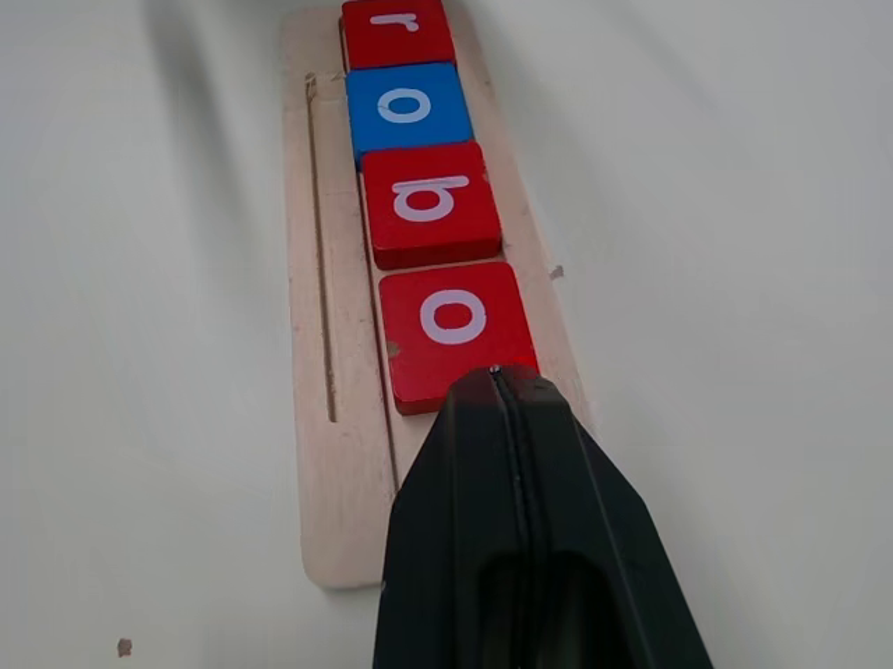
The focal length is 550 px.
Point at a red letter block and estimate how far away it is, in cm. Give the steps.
Position in the image: (454, 319)
Opposite edges: (387, 346), (527, 326)
Apparent span = √((527 - 387)² + (346 - 326)²) = 141 px
Physical span ≈ 3.1 cm
Distance from the camera = focal length · physical span / apparent span = 550 · 3.1 / 141 = 12.1 cm
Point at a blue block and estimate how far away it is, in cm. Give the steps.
Position in the image: (405, 108)
Opposite edges: (350, 120), (463, 93)
Apparent span = √((463 - 350)² + (120 - 93)²) = 116 px
Physical span ≈ 3.2 cm
Distance from the camera = focal length · physical span / apparent span = 550 · 3.2 / 116 = 15.2 cm
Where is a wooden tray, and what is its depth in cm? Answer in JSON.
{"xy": [357, 446], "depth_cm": 11.7}
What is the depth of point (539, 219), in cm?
15.1
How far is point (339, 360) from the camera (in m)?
0.125
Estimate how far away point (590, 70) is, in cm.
17.7
